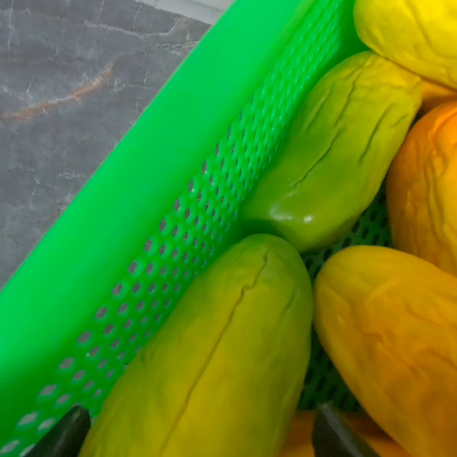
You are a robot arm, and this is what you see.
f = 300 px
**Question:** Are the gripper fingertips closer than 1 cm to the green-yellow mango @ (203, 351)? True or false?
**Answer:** False

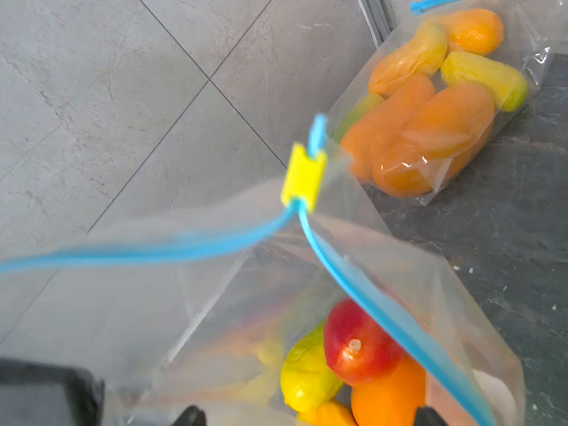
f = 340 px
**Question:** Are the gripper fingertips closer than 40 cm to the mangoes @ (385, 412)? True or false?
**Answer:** True

